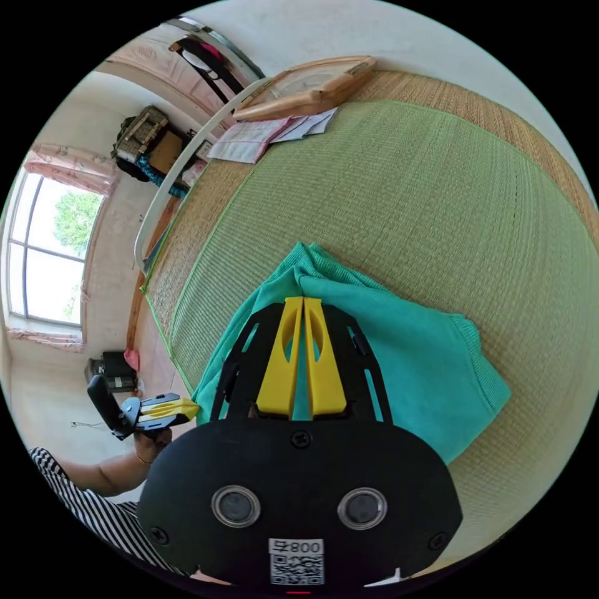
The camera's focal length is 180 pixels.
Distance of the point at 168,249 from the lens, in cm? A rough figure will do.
around 52 cm
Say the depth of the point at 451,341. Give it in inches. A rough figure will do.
around 6 in
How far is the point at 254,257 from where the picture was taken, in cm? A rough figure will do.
around 32 cm
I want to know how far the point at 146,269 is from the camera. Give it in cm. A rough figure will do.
around 57 cm
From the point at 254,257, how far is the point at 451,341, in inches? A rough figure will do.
around 13 in
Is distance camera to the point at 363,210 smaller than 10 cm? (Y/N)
N
